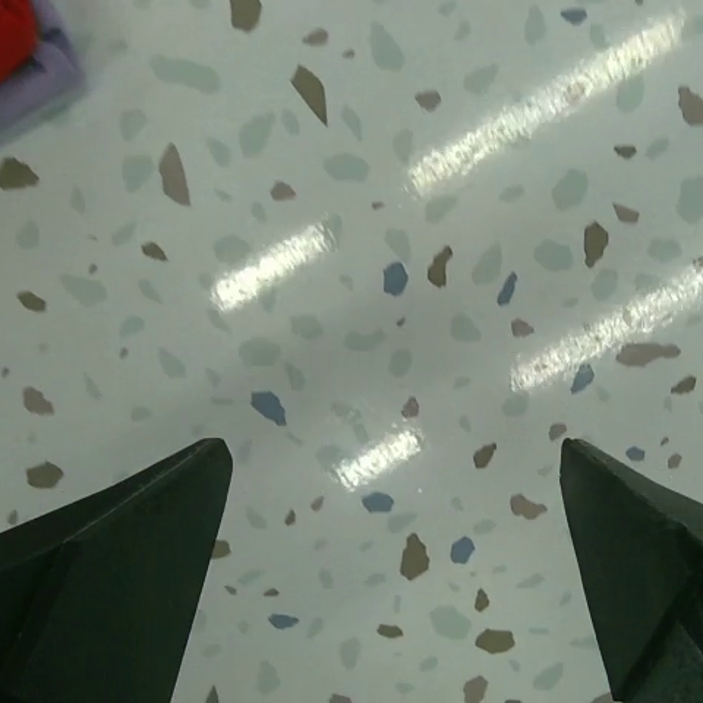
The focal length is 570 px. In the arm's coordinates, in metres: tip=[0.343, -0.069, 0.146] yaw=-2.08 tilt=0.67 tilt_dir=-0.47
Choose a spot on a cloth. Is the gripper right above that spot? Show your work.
Cloth: pixel (51, 72)
Spot straight below the gripper: (411, 360)
Error right in the image ≈ -0.148 m
Error up in the image ≈ 0.124 m
Image right, in the arm's axes = (cos(yaw), sin(yaw)) = (cos(-2.08), sin(-2.08)) = (-0.487, -0.873)
Image up, in the arm's axes = (-sin(yaw), cos(yaw)) = (0.873, -0.487)
Move = error right × image right + error up × image up = -0.148 × (-0.487, -0.873) + 0.124 × (0.873, -0.487) = (0.180, 0.069) m
New position = tip + move = (0.343, -0.069) + (0.180, 0.069) = (0.523, 0.000) m
Distance to move = √(0.180² + 0.069²) = 0.193 m
Lined up (within 0.02 m)? 0.193 ≥ 0.02, so no
